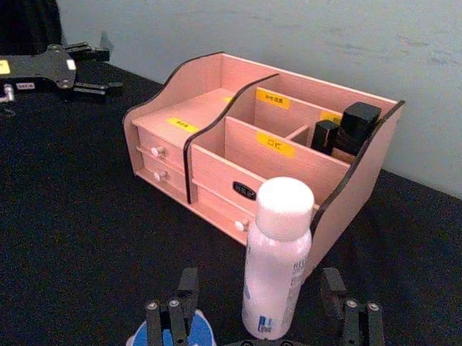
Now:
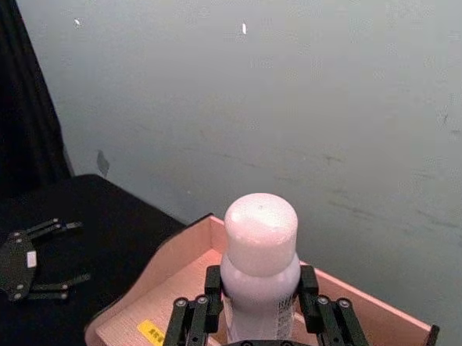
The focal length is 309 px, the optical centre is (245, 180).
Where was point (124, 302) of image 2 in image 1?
[153, 106]
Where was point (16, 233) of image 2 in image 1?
[54, 46]
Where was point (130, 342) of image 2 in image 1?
[162, 126]
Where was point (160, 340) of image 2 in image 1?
[186, 126]
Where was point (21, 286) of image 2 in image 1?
[66, 80]
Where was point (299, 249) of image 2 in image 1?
hidden
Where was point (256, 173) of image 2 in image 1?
[261, 26]
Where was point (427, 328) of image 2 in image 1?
[395, 102]
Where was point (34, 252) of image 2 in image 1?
[72, 60]
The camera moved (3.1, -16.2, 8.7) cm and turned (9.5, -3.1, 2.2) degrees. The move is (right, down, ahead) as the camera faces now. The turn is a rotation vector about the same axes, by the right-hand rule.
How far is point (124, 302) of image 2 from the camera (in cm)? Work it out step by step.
In image 1: (153, 106)
Lens distortion: small
Corrected for the turn = (153, 106) rotated by (-9.5, 3.1, -2.2) degrees = (171, 162)
Parallax in y = 162 - 302 = -140 px
Pixels from centre = 162 - 180 = -18 px
Depth = (focal length * move down - pixels from centre * move ahead) / parallax = (309 * (-16.2) - (-18) * 8.7) / (-140) = (-5005.8 - (-156.6)) / (-140) = -4849.2 / (-140) = 34.6 cm
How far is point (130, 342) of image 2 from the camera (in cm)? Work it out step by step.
In image 1: (162, 126)
Lens distortion: small
Corrected for the turn = (162, 126) rotated by (-9.5, 3.1, -2.2) degrees = (180, 181)
Parallax in y = 181 - 342 = -161 px
Pixels from centre = 181 - 180 = 1 px
Depth = (focal length * move down - pixels from centre * move ahead) / parallax = (309 * (-16.2) - 1 * 8.7) / (-161) = (-5005.8 - 8.7) / (-161) = -5014.5 / (-161) = 31.1 cm
